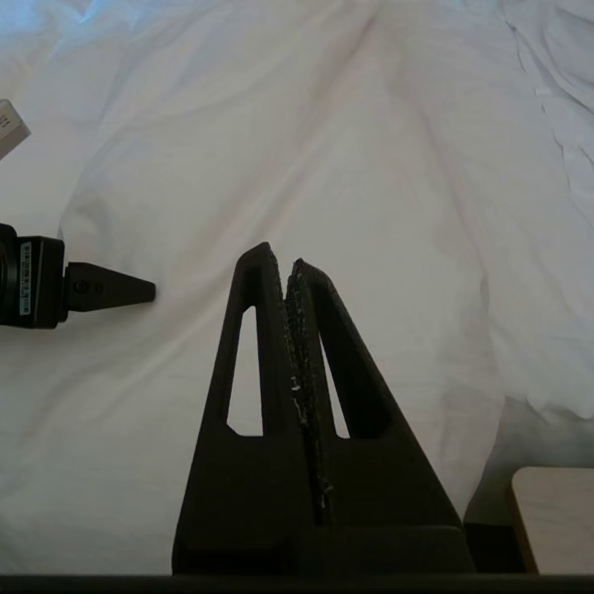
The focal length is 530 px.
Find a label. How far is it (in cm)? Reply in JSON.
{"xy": [25, 246], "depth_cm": 28.7}
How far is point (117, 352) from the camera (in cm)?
35.6
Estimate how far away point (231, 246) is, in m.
0.385
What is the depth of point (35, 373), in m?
0.354
